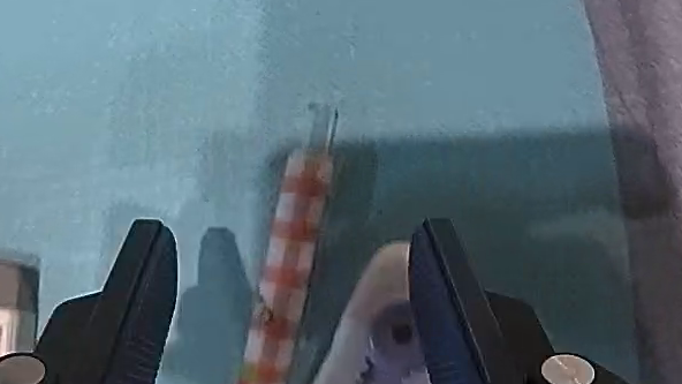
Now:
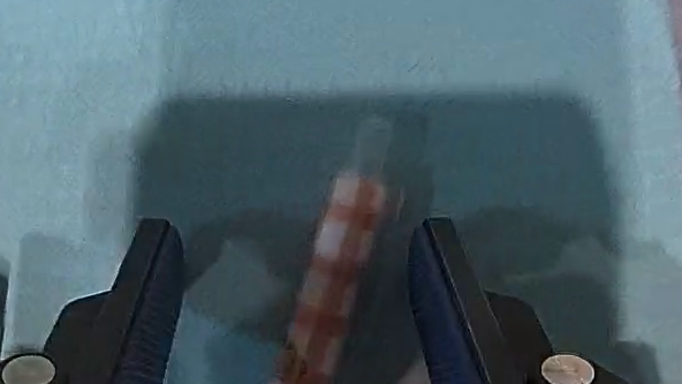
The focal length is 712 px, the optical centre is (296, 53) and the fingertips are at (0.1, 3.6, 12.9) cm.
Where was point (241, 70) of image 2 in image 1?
[221, 83]
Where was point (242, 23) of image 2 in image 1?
[219, 44]
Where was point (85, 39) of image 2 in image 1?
[87, 71]
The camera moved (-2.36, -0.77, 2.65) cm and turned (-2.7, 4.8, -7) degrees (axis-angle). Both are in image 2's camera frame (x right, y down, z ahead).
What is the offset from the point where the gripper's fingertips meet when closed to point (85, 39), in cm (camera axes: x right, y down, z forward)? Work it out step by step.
In image 1: (87, 71)
Lens distortion: small
Without the rotation = (87, 71) rotated by (2.7, -4.8, 7) degrees = (22, 7)
Shift in x = 22 − 85 = -63 px
Pixels from centre = 22 − 296 = -274 px
Depth = (focal length × move right − pixels from centre × move ahead) ÷ shift = (712 × (-2.36) − (-274) × 2.65) ÷ (-63) = (-1680.32 − (-726.1)) ÷ (-63) = -954.22 ÷ (-63) = 15.1 cm
Right of the camera = (x − centre x) × depth ÷ focal length = (85 − 296) × 15.1 ÷ 712 = -4.5 cm
Down from the camera = (y − centre y) × depth ÷ focal length = (39 − 53) × 15.1 ÷ 712 = -0.3 cm
From the fingertips = (right, down, depth) − fingertips = (-4.5, -0.3, 15.1) − (0.1, 3.6, 12.9) = (-4.6, -3.9, 2.2) cm
Between the fingers? no
